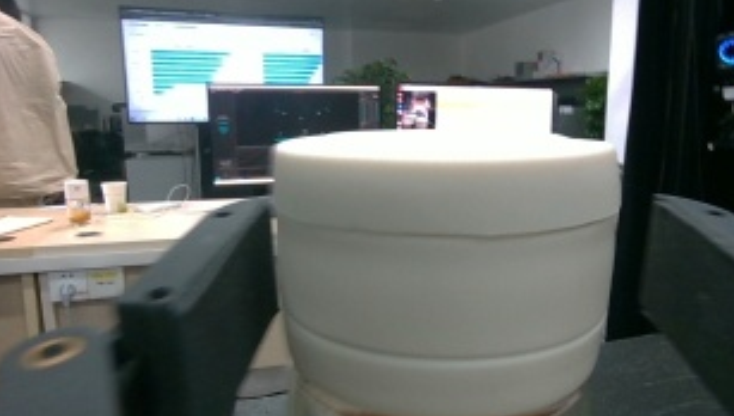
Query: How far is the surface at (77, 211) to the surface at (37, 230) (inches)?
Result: 4.4 inches
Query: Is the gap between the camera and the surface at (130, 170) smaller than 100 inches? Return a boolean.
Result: false
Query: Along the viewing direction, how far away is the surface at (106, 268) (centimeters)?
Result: 132.9 centimeters
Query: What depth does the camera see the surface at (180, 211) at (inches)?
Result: 65.7 inches
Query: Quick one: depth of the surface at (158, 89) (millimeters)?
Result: 3307 millimeters
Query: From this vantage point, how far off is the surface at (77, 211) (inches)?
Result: 60.6 inches
